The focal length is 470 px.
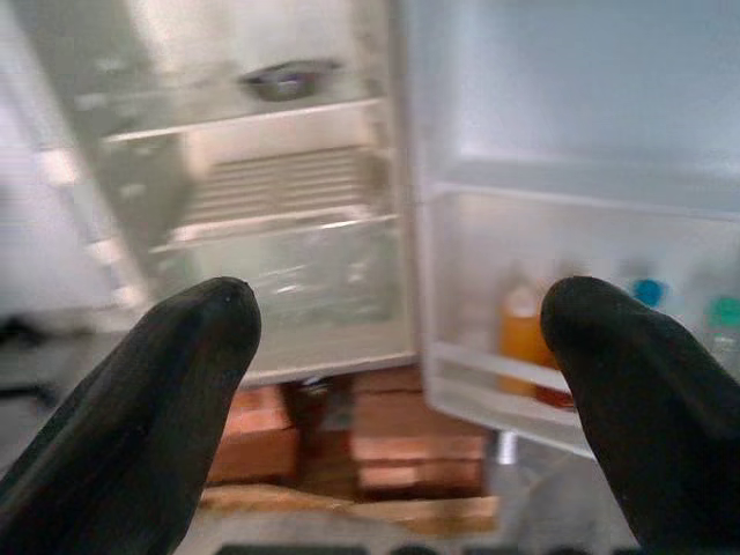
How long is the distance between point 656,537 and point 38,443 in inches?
3.35

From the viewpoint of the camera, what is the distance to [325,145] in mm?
758

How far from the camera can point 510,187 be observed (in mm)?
477

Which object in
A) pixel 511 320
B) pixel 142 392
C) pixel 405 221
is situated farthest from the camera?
pixel 511 320

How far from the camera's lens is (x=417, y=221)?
48.3cm

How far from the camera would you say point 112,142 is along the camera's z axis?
575mm

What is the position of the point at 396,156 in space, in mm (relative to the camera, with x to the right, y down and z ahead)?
(23, -110, 448)

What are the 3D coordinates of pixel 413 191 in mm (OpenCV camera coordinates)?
(42, -82, 474)

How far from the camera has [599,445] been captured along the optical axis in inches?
3.32

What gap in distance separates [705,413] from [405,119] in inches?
16.20

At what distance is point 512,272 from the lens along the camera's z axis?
0.543 metres

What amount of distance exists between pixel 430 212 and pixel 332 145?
0.319m

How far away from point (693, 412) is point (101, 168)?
2.045 ft

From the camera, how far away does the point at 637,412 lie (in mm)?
72

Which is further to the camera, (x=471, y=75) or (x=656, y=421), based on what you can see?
(x=471, y=75)

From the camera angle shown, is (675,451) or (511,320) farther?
(511,320)

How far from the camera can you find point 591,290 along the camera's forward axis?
0.090 meters

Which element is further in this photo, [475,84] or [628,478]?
[475,84]

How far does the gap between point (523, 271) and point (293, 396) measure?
514 mm

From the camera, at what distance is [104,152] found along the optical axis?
55.8 centimetres

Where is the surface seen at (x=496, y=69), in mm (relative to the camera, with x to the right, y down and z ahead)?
(111, -180, 420)

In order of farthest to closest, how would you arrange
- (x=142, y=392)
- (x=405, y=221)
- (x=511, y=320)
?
(x=511, y=320) > (x=405, y=221) > (x=142, y=392)

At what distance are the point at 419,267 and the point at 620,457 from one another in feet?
1.425
